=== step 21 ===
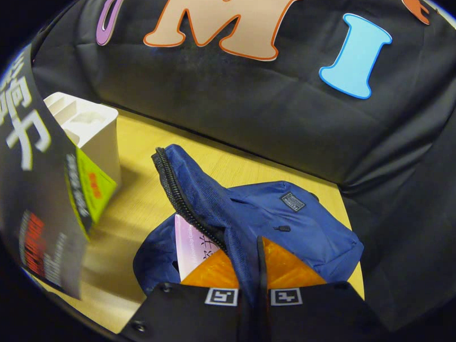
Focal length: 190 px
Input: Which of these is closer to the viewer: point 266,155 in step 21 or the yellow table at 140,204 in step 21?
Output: yellow table at 140,204 in step 21
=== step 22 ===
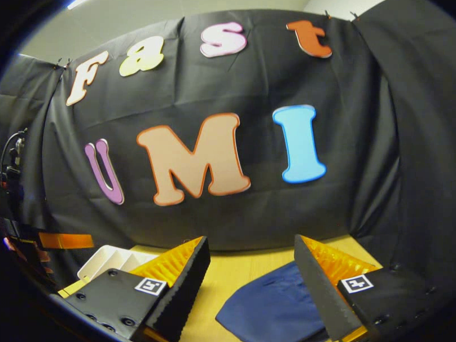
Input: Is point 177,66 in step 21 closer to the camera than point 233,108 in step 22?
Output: Yes.
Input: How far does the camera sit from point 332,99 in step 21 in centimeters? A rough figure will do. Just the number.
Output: 40
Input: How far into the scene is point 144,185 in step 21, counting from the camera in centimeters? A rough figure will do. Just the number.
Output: 40
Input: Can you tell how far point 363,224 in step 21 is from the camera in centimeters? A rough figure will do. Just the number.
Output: 64
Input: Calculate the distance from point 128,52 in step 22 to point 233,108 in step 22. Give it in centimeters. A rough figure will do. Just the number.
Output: 67
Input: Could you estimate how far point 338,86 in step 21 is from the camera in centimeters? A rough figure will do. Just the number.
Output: 37
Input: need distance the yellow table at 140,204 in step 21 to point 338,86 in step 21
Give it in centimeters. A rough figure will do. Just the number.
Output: 59
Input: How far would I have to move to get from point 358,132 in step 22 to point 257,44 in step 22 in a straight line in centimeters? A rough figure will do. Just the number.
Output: 57
